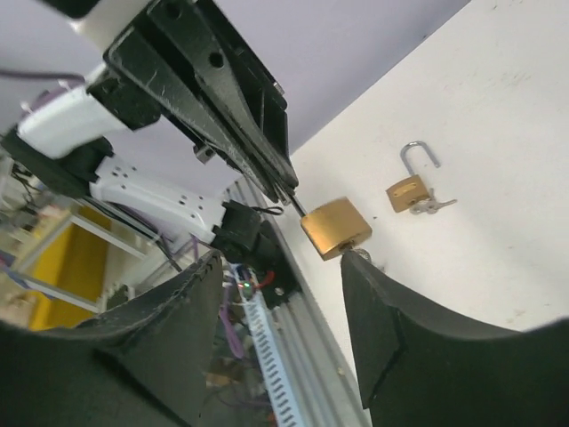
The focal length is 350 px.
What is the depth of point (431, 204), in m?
0.513
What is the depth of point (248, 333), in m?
0.600
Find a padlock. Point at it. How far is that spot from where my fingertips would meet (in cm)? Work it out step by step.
Where the fingertips would meet: at (282, 257), depth ≈ 14.9 cm
Padlock: at (334, 227), depth ≈ 17.8 cm
Forward = object depth - fingertip depth = 17.8 - 14.9 = 2.9 cm
Right of the fingertips ≈ 2.7 cm
Down from the fingertips ≈ -1.2 cm
Straight-line distance = sqrt(forward^2 + right^2 + down^2) = sqrt(2.9^2 + 2.7^2 + (-1.2)^2) = 4.1 cm
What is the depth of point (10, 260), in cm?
191.9
